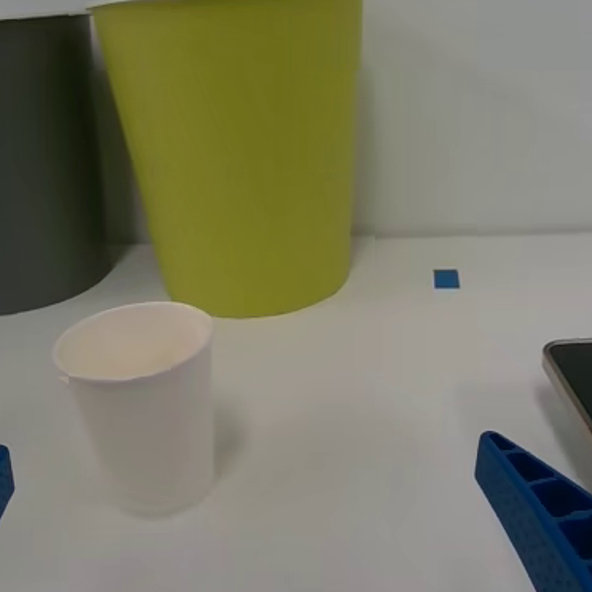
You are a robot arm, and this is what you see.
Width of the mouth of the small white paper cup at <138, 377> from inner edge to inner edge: 64 mm
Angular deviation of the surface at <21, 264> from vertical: 5 degrees
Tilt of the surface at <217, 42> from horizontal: 79 degrees
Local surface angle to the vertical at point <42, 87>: 10 degrees
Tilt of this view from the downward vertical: 65 degrees
